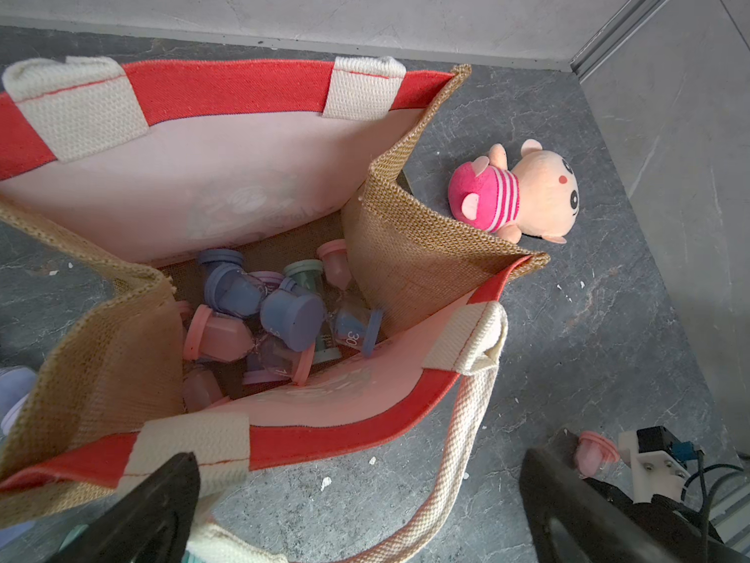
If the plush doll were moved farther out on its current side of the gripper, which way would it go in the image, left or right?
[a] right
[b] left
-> a
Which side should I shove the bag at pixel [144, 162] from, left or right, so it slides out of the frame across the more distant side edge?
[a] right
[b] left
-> b
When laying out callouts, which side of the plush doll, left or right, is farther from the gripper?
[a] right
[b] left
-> a
